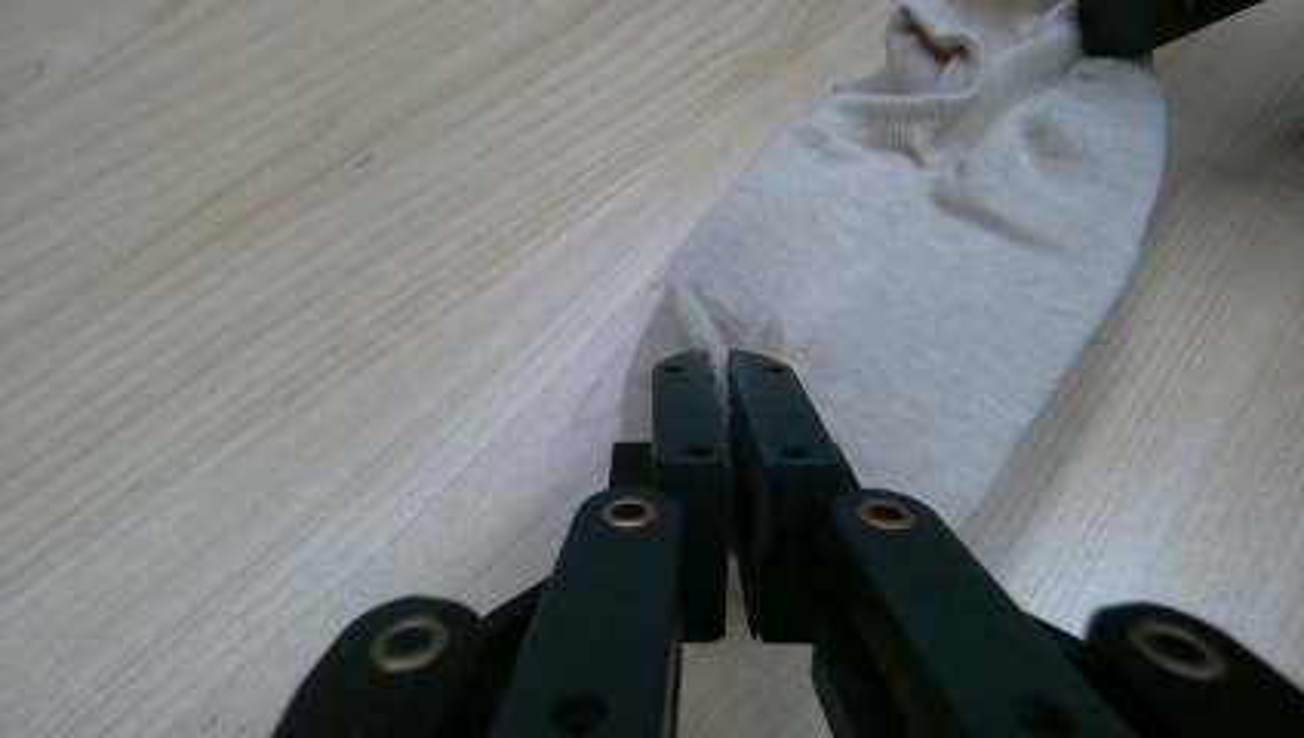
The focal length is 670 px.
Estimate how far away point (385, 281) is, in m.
0.173
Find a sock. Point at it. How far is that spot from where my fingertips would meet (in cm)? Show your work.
Where the fingertips would meet: pixel (709, 413), depth ≈ 11.4 cm
Sock: pixel (908, 259), depth ≈ 14.8 cm
Forward = object depth − fingertip depth = 14.8 − 11.4 = 3.4 cm
Right of the fingertips ≈ 4.7 cm
Down from the fingertips ≈ -3.2 cm
Distance = √(forward² + right² + down²) = √(3.4² + 4.7² + (-3.2)²) = 6.6 cm
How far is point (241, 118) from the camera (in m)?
0.204
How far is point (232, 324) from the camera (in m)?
0.166
